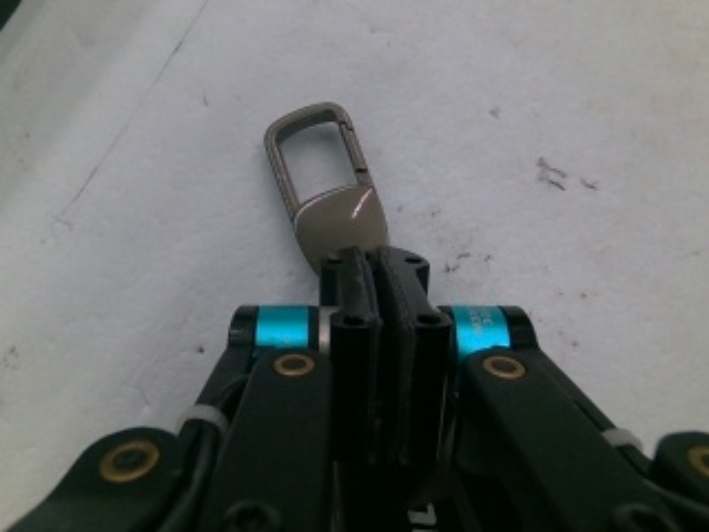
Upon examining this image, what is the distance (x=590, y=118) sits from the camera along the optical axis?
126 mm

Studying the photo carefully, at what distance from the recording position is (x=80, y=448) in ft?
0.35

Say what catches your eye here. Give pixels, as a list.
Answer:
- key fob [331,189]

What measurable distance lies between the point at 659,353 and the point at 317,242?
8.7 cm

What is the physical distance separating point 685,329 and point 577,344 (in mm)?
27

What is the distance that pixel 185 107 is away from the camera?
0.12 meters

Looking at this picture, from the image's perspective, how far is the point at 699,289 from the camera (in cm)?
12.1

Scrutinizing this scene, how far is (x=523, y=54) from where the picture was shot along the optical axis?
12.7 centimetres

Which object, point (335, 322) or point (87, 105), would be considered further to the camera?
point (87, 105)

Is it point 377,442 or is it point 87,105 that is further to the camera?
point 87,105

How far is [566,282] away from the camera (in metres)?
0.12

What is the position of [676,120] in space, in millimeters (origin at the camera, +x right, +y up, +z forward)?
(82, 37, 127)

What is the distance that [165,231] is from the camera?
115 millimetres

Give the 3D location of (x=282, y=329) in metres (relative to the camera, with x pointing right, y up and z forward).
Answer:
(-0.012, -0.010, 0.079)

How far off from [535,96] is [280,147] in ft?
0.22

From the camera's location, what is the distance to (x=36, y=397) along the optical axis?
108mm

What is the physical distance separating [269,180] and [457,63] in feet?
0.19
